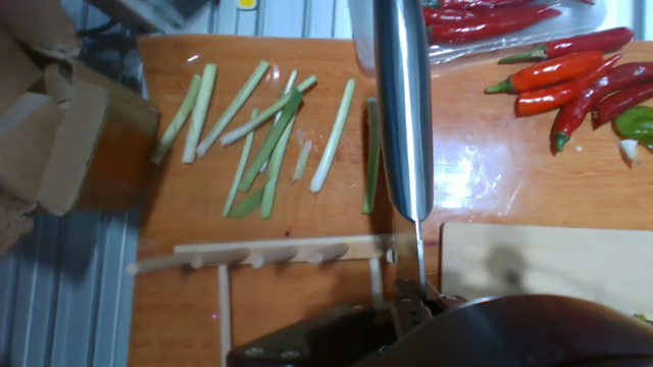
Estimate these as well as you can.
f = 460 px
Q: If I'm looking through this camera, how far away is pixel <181, 316>?
A: roughly 41.2 centimetres
Q: From where this photo was taken, how far away is pixel <108, 291>?
A: roughly 42.6 centimetres
Q: distance from camera to pixel <614, 111>?
A: roughly 35.7 centimetres
Q: Looking at this photo, is pixel <618, 282> or pixel <228, 312> farther from where the picture was taken?
A: pixel <228, 312>
Q: What's the depth of pixel <437, 201> in this frame?
A: roughly 38.5 centimetres
Q: How far back from the lens is pixel <120, 328>?
A: roughly 42.1 centimetres
Q: What is the direct line distance between pixel <108, 291> and pixel <120, 328>?
A: roughly 3.6 centimetres
Q: Next, the distance between pixel <228, 312> and pixel <618, 282>.
A: roughly 30.7 centimetres
